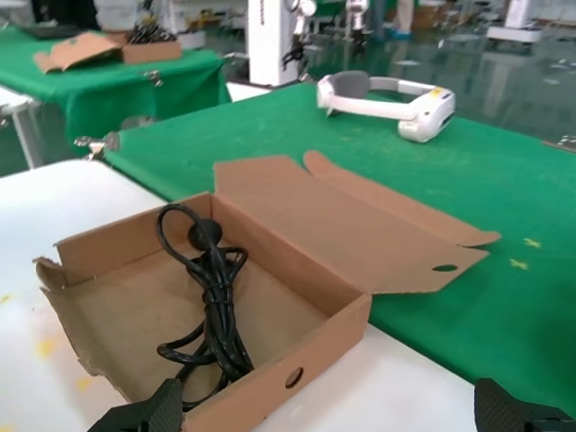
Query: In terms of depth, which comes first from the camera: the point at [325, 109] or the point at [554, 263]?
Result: point at [554, 263]
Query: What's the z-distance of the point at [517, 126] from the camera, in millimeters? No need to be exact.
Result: 2877
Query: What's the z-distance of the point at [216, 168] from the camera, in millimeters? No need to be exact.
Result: 523
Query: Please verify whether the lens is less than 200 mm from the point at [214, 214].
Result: no
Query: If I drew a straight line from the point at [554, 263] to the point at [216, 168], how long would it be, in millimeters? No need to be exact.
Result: 404
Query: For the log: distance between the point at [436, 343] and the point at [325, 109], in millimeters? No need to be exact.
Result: 605
